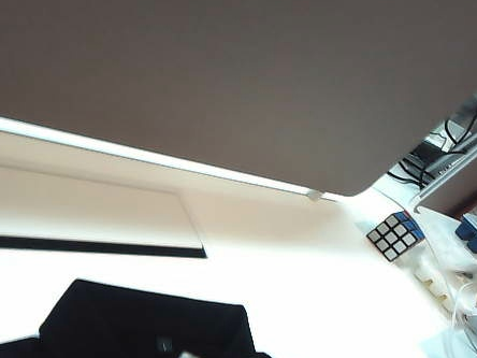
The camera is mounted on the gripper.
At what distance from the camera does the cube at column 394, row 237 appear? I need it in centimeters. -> From where the picture was taken, the cube at column 394, row 237 is about 80.5 cm away.
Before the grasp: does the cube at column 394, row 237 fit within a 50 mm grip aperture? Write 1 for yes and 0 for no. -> 0
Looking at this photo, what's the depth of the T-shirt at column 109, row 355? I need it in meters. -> The T-shirt at column 109, row 355 lies at roughly 0.348 m from the camera.
